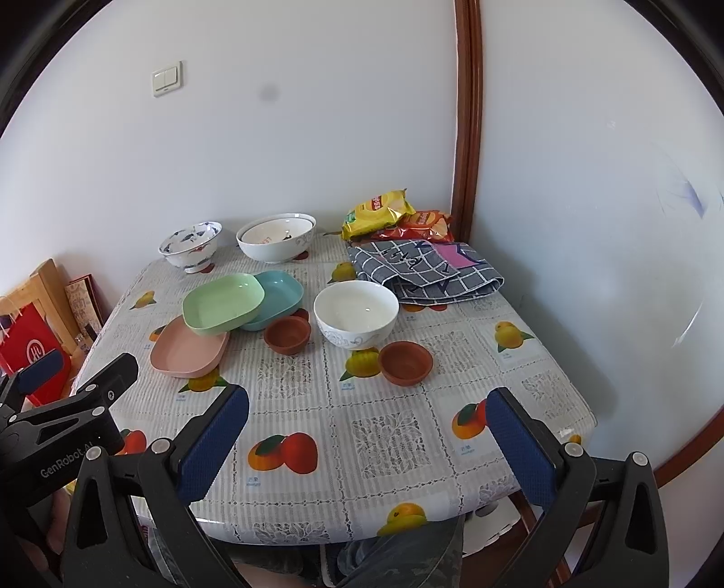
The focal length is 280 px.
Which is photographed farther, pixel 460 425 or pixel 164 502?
pixel 460 425

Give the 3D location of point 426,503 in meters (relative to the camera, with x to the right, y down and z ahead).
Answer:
(0.062, 0.207, 0.239)

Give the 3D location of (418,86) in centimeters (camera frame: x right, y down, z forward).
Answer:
(13.9, -60.8, 57.5)

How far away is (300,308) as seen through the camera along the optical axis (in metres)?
0.488

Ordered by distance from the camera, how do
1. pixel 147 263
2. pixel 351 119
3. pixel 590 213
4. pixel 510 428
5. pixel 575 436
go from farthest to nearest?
pixel 147 263 > pixel 351 119 > pixel 590 213 > pixel 575 436 > pixel 510 428

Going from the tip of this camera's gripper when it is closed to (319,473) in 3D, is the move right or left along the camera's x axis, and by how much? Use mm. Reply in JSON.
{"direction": "left", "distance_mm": 54}

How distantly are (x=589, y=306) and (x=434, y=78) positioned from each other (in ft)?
2.287

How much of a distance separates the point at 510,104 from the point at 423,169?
0.328 m

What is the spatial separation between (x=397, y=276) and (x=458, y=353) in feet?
0.589

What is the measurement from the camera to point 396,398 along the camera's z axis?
0.347 m

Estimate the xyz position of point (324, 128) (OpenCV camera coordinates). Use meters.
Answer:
(-0.113, -0.469, 0.613)

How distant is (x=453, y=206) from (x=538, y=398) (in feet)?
2.139

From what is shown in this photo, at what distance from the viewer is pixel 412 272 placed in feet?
1.731

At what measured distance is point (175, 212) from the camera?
63.1 centimetres

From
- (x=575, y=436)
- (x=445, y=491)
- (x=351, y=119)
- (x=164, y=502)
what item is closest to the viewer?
(x=164, y=502)

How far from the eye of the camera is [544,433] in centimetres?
7.3

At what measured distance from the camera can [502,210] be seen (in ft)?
2.101

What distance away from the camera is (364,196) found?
0.747 metres

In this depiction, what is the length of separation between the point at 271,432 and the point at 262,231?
0.542 metres

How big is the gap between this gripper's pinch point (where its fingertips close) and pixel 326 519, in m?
0.207

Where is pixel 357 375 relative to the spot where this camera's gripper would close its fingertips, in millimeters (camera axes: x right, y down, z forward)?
(-15, 55, 247)

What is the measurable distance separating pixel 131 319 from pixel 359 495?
0.588 metres

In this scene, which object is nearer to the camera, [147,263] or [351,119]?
[351,119]

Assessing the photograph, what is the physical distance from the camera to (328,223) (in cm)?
76.8

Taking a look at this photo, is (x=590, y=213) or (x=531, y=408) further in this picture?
(x=590, y=213)

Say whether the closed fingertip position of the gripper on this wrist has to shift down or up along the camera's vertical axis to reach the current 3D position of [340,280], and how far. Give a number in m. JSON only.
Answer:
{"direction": "up", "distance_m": 0.093}

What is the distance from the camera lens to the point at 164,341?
0.392 meters
